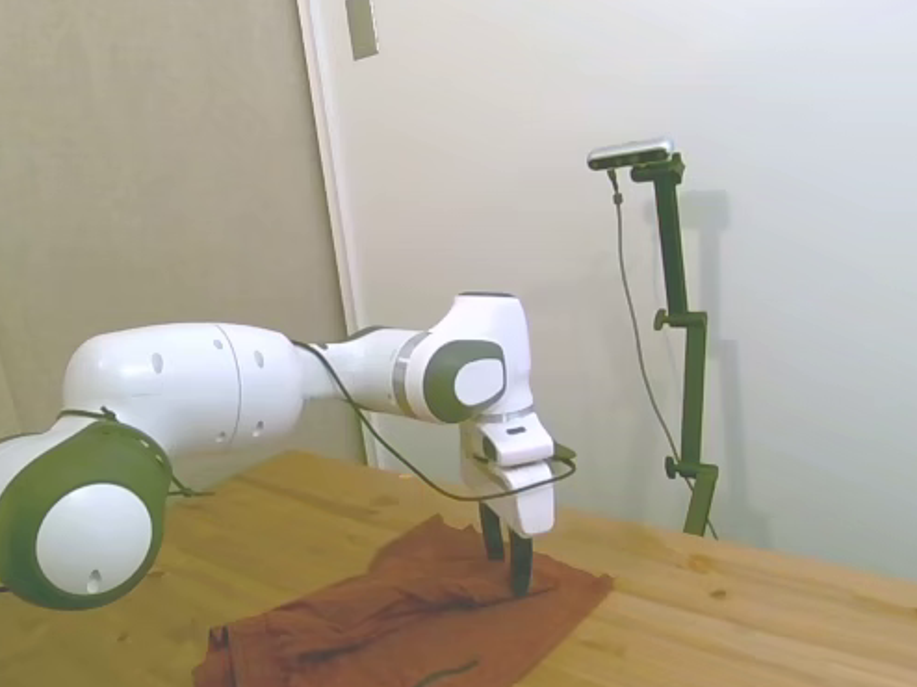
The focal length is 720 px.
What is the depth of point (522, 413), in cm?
79.7
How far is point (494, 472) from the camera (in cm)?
82.6
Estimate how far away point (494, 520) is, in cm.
90.1
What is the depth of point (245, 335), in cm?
57.4
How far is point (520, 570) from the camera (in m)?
0.82
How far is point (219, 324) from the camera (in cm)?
58.4
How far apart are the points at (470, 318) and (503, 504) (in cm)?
21.2
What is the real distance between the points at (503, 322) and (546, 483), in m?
0.18
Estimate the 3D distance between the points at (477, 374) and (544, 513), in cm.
16.7
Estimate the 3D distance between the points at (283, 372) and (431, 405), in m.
0.19
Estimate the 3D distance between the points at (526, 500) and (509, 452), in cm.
5.3
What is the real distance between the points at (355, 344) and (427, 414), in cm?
12.2
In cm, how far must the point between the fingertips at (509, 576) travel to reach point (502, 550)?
4.1
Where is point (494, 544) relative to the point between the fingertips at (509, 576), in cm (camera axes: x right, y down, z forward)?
-1.4, -3.1, 2.9
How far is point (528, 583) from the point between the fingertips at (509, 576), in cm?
4.9
